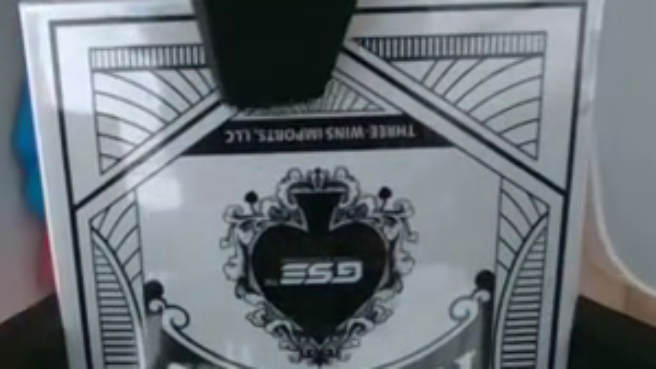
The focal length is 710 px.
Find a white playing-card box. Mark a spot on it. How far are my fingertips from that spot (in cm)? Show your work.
Where the fingertips would meet: at (308, 309), depth ≈ 11.0 cm
White playing-card box: at (317, 251), depth ≈ 8.6 cm
Forward = object depth - fingertip depth = 8.6 - 11.0 = -2.4 cm
Right of the fingertips ≈ -0.1 cm
Down from the fingertips ≈ -1.1 cm
Total distance = sqrt(forward^2 + right^2 + down^2) = sqrt((-2.4)^2 + (-0.1)^2 + (-1.1)^2) = 2.6 cm
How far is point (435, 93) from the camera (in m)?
0.081
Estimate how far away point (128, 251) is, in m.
0.087
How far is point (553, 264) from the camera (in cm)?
8.6
